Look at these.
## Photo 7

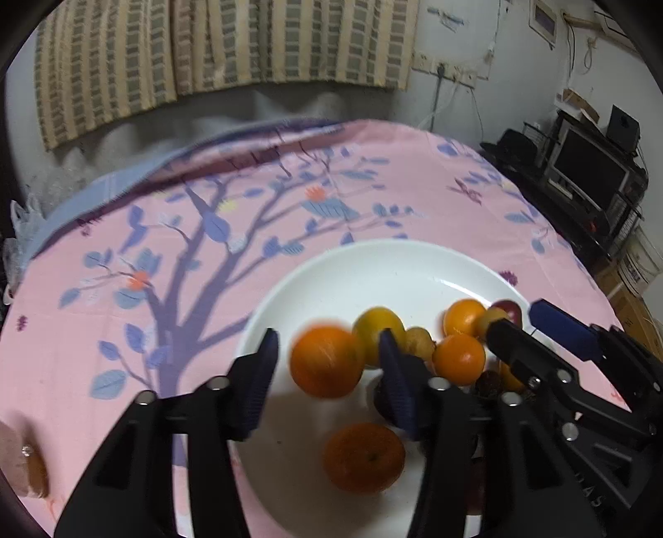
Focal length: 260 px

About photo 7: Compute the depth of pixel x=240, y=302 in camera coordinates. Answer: 200 millimeters.
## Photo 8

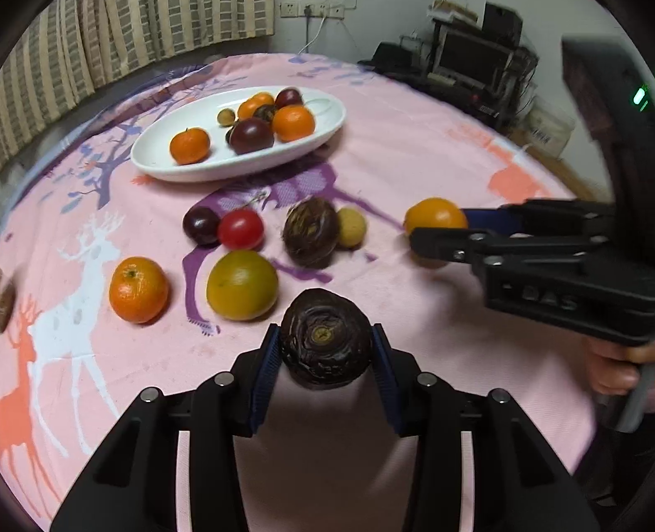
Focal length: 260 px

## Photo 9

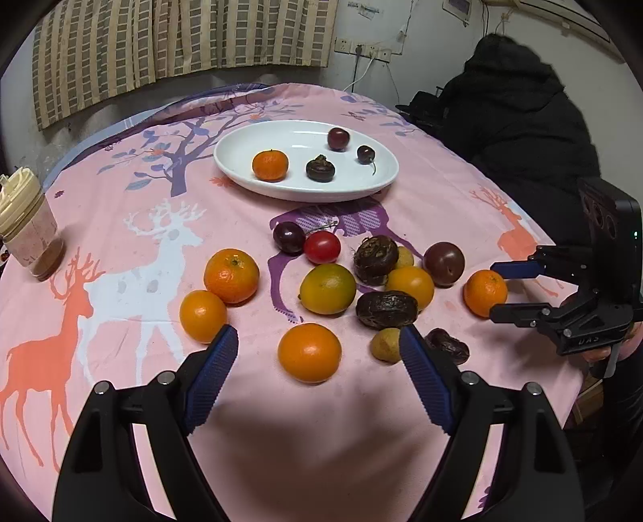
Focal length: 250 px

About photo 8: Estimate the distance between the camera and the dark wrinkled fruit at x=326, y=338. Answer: 100 millimeters.
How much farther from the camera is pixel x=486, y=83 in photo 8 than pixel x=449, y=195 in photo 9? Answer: 544 millimeters.
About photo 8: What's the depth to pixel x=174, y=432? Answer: 59 millimeters.
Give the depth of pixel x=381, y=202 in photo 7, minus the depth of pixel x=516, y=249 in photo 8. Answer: 228 millimeters.
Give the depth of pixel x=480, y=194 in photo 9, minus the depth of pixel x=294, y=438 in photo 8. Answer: 242 millimeters.
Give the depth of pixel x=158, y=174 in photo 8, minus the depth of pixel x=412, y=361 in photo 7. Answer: 85 millimeters.
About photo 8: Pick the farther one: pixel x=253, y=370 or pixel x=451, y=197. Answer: Pixel x=451, y=197.
